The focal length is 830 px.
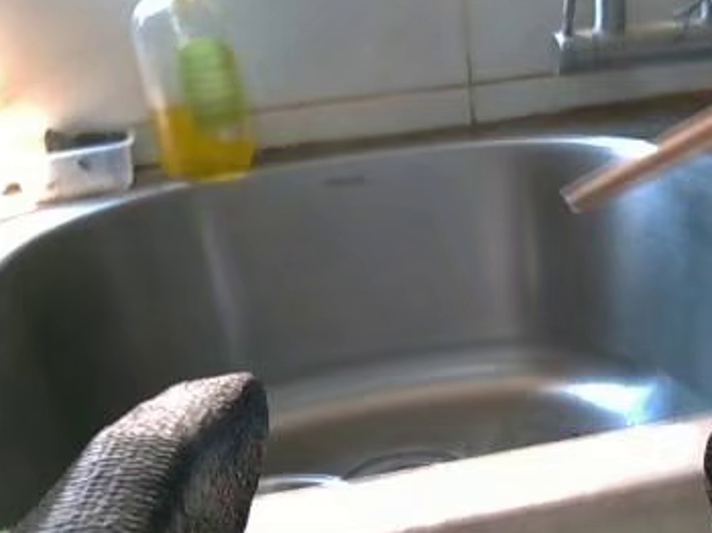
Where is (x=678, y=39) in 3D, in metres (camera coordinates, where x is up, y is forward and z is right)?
(0.158, 0.570, 0.224)

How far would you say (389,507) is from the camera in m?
0.19

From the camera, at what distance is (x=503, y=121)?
0.68 m

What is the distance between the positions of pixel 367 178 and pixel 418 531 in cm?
46.9

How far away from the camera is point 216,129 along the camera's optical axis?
60.5 cm

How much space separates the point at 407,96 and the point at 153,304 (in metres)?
0.26

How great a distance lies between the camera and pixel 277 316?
2.109 ft

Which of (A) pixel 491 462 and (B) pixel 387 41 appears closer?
(A) pixel 491 462

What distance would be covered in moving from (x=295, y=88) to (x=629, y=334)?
319 millimetres

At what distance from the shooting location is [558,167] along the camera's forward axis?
605 millimetres

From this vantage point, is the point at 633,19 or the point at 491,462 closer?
the point at 491,462

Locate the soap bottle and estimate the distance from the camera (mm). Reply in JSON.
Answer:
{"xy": [192, 70], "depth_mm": 590}

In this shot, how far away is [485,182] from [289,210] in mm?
148

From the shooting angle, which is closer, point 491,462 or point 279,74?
point 491,462

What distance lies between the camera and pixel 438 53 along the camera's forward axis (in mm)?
669

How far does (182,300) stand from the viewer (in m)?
0.60

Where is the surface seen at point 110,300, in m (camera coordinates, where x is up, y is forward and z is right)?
(-0.023, 0.557, -0.159)

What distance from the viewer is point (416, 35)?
26.10 inches
